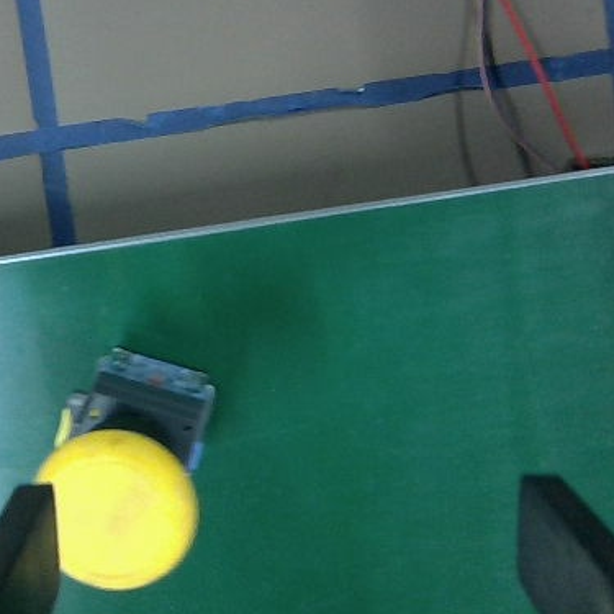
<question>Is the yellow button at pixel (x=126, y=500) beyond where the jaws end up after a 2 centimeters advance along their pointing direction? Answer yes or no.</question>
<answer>yes</answer>
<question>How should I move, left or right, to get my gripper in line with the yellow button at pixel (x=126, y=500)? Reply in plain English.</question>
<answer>The yellow button at pixel (x=126, y=500) lies to the gripper's left.</answer>
